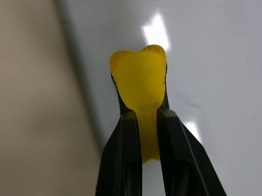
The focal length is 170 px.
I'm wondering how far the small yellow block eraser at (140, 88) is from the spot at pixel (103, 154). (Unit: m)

0.04

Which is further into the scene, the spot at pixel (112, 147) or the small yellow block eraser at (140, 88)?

small yellow block eraser at (140, 88)

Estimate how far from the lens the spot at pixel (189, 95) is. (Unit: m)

0.14

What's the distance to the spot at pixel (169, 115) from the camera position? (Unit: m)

0.08

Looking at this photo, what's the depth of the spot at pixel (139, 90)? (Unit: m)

0.10

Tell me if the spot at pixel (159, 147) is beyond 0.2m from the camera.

no

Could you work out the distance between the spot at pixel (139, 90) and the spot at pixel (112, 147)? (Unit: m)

0.04

